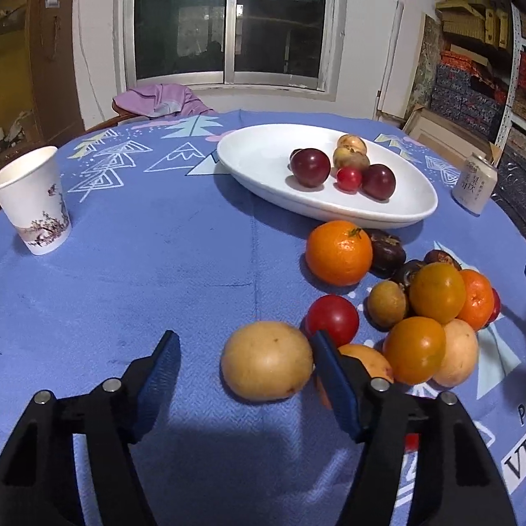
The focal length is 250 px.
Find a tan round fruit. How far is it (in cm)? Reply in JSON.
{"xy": [266, 360], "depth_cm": 10.4}
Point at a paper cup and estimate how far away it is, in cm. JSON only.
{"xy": [33, 200], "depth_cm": 14.5}
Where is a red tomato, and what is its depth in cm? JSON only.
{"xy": [332, 319], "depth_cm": 12.1}
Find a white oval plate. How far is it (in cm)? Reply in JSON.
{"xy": [262, 165], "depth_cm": 27.7}
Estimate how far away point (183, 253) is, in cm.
18.6
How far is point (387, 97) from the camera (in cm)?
107.1
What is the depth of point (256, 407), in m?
0.12
